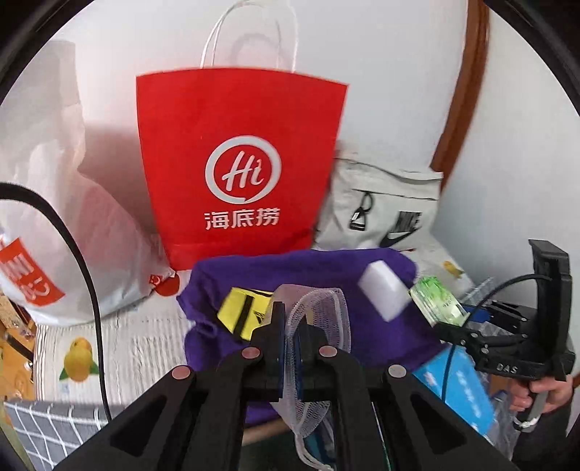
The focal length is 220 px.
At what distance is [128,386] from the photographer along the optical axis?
174 millimetres

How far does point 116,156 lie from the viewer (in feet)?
0.846

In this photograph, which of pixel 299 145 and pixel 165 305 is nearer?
pixel 299 145

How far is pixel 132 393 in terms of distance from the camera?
0.559 ft

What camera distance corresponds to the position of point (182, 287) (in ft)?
0.960

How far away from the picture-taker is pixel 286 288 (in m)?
0.138

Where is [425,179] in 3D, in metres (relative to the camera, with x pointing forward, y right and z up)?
(0.383, 0.292, 0.151)

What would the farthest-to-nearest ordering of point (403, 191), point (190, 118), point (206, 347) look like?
point (403, 191)
point (206, 347)
point (190, 118)

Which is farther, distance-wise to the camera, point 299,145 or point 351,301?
point 351,301

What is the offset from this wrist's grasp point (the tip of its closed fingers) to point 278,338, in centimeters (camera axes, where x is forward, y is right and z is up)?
(-4.6, -0.3, 0.0)

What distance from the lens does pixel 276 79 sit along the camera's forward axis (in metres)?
0.173

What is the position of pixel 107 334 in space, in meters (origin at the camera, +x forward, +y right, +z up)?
(0.209, -0.238, -0.111)

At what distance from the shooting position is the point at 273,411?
165 mm

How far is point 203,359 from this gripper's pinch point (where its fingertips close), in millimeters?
131

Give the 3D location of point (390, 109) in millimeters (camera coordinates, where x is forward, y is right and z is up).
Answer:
(389, 238, 324)

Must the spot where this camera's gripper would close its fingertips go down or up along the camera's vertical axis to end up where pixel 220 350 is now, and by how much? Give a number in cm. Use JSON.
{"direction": "down", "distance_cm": 8.1}

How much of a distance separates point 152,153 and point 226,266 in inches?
6.90

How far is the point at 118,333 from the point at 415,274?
18.45 inches

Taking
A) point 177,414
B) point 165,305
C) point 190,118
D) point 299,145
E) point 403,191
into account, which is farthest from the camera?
point 403,191

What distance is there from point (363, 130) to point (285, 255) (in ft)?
1.080

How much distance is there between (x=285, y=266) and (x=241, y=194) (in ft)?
0.408

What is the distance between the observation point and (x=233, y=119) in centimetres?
19.0

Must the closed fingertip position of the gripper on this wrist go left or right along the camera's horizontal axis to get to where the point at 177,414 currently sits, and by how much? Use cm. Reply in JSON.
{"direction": "left", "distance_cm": 3.1}

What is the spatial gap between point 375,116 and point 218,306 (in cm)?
47.7

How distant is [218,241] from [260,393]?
0.254 m

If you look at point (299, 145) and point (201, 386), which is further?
point (299, 145)

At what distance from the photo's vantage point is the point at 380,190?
337mm
